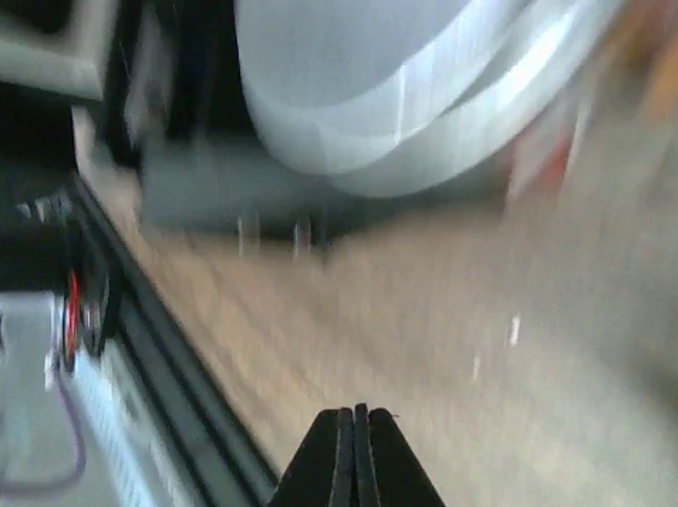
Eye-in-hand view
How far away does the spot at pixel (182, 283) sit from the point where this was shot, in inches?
11.4 inches.

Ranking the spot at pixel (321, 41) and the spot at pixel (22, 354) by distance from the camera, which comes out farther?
The spot at pixel (22, 354).

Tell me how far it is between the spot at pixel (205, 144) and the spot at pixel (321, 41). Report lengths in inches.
1.8 inches.

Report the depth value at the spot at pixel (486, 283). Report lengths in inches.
5.6 inches.

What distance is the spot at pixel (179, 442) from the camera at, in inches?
11.2 inches.

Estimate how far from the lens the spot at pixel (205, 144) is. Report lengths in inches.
4.8 inches.

